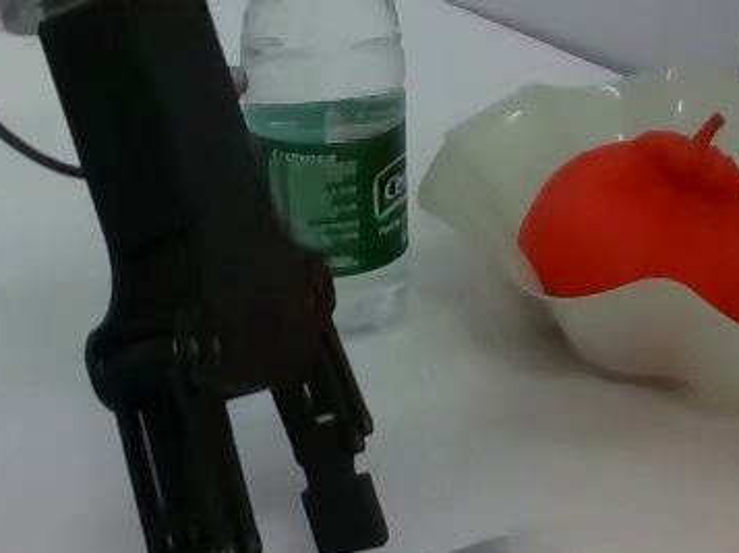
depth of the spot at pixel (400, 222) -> 18.4 in
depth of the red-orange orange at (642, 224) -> 17.0 in
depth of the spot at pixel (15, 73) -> 30.7 in
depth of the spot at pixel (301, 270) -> 11.6 in
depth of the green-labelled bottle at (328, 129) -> 17.1 in
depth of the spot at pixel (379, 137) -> 17.4 in
